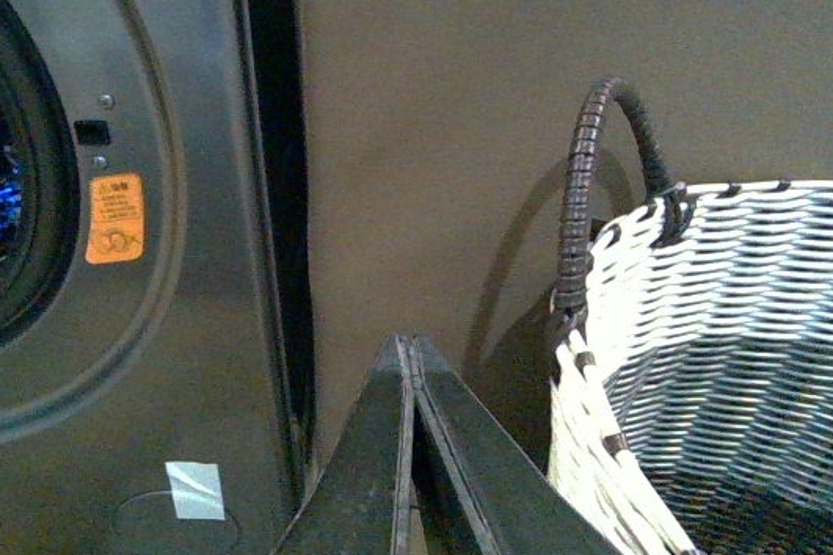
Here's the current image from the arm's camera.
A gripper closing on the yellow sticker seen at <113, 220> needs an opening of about 3.4 cm.
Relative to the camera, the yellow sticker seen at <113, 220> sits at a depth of 37.7 cm.
